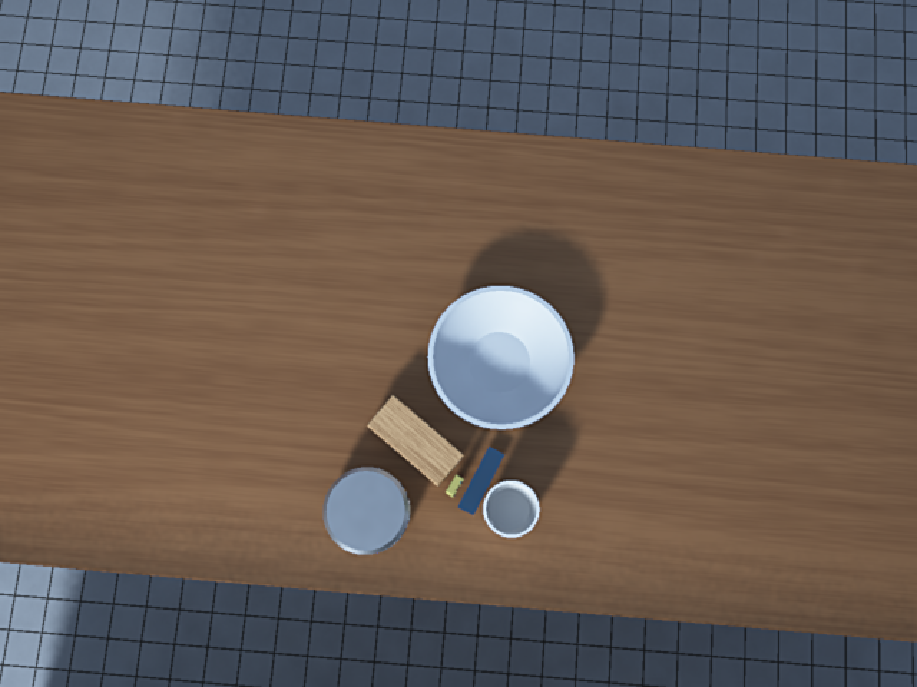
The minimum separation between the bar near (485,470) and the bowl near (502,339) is 0.027 metres.
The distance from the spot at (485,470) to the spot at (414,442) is 0.078 metres.
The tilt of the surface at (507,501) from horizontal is 0 deg.
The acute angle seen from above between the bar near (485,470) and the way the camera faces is 27 deg.
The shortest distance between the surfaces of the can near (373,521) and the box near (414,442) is 0.021 metres.
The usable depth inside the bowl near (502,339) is 0.033 metres.
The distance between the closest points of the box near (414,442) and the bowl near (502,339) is 0.027 metres.
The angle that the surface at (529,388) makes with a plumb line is 59 deg.
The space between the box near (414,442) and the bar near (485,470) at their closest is 0.018 metres.
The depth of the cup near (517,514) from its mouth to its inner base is 0.037 metres.
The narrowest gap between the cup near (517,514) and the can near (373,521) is 0.073 metres.
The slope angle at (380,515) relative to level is 0 deg.
